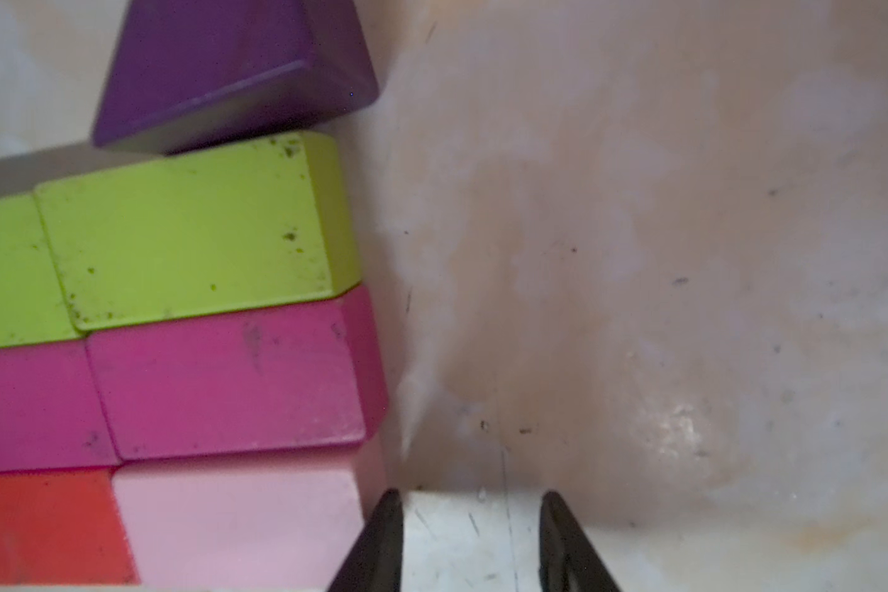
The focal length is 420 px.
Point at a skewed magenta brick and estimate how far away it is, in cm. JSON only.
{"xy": [259, 378], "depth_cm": 8.8}
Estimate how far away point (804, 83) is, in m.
0.08
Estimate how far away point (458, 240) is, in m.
0.09
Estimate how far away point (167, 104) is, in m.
0.06
